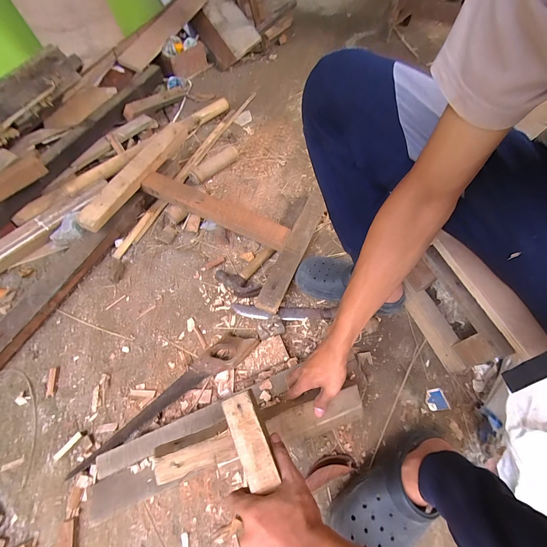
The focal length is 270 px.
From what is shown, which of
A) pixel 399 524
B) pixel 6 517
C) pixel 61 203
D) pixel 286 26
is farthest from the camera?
pixel 286 26

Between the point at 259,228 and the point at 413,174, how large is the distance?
48.6cm

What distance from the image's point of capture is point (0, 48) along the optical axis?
872 mm

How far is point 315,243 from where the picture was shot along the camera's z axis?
2.655 feet

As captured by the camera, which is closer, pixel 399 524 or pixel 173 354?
pixel 399 524

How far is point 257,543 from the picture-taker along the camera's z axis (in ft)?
0.92

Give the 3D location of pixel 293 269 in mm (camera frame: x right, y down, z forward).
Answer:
(53, -10, 706)

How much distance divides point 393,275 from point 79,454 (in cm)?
67.8

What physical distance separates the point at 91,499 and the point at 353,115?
760mm

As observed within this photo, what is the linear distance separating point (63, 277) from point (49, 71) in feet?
2.16

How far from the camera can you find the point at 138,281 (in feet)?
2.39

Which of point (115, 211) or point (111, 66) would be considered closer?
point (115, 211)

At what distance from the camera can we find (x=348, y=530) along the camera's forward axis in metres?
0.45

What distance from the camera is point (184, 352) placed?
2.099ft

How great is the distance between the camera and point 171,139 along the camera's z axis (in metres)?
0.85

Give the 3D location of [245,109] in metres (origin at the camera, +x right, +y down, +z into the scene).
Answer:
(-0.118, -0.685, 1.126)

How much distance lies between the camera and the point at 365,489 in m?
0.47

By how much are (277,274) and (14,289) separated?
69.9 centimetres

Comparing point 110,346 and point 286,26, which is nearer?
point 110,346

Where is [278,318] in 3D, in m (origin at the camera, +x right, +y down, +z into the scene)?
(0.011, 0.106, 0.631)

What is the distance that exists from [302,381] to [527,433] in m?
0.43

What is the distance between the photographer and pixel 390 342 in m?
0.67

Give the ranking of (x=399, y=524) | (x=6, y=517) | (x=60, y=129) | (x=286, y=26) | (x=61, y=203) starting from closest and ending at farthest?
(x=399, y=524)
(x=6, y=517)
(x=61, y=203)
(x=60, y=129)
(x=286, y=26)
